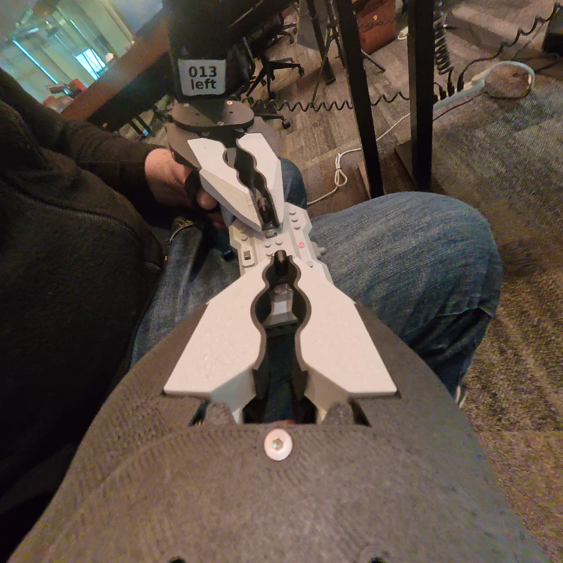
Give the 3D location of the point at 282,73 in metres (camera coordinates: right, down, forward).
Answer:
(0.012, -2.413, 2.735)

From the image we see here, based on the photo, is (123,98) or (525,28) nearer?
(123,98)

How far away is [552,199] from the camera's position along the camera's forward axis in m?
0.762

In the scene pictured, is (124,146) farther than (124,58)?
No

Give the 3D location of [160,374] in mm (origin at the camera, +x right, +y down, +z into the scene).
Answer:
(-35, 26, 67)

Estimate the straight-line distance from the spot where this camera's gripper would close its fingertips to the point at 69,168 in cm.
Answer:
21.2

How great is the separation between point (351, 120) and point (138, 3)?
150.9 centimetres

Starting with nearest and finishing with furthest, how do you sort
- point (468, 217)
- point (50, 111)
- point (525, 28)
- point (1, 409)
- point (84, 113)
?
1. point (1, 409)
2. point (468, 217)
3. point (50, 111)
4. point (84, 113)
5. point (525, 28)

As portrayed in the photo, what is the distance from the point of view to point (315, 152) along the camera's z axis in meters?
1.562

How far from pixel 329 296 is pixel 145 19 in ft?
1.903

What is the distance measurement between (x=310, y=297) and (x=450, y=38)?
238.9 centimetres

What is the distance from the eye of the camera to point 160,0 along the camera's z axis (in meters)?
0.377

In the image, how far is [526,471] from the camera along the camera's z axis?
0.507 meters

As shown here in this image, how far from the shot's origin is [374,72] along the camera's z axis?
1.754m

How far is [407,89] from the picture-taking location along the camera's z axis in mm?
1443

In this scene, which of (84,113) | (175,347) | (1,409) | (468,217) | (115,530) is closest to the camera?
(115,530)

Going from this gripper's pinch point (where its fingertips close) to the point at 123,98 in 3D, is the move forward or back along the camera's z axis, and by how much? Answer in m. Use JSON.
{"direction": "forward", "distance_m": 0.347}

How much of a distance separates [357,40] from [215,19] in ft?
2.415

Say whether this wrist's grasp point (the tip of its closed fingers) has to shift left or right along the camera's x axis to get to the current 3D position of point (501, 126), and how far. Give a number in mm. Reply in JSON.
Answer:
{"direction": "right", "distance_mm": 927}

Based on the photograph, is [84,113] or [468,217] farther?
[84,113]

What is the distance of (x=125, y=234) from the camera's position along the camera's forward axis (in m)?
0.211

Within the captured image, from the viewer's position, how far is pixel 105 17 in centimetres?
395.8

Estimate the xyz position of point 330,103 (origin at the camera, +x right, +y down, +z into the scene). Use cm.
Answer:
(38.2, -138.8, 183.7)

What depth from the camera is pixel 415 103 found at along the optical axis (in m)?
0.787

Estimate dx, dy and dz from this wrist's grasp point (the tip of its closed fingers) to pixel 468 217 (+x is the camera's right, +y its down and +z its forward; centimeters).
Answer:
(15.2, -3.7, 3.9)

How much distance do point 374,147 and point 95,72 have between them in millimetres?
5935

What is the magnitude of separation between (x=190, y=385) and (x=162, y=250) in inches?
9.33
